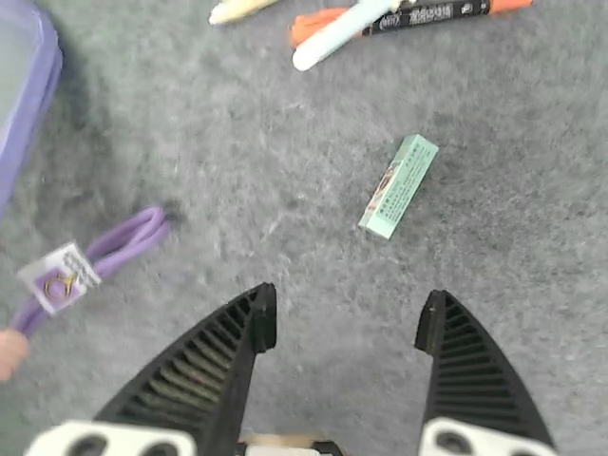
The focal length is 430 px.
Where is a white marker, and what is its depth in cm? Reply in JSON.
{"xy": [347, 28], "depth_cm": 23.4}
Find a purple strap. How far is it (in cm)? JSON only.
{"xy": [104, 249], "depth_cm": 25.4}
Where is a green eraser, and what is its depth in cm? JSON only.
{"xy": [399, 184], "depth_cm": 24.1}
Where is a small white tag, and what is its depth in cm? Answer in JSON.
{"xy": [59, 276], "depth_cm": 22.8}
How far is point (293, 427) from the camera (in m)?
0.26
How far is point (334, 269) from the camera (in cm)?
25.7
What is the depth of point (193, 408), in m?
0.08
